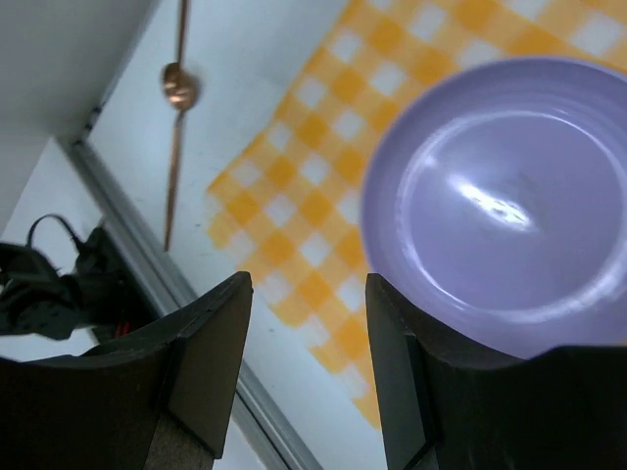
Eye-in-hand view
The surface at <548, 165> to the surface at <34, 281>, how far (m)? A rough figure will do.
roughly 0.43 metres

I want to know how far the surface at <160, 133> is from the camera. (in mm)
roughly 467 millimetres

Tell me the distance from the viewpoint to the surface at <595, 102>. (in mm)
roughly 236 millimetres

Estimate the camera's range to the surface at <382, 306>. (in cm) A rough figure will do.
roughly 11 centimetres

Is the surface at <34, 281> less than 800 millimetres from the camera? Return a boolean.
true

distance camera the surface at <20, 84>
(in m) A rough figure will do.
roughly 0.51 metres

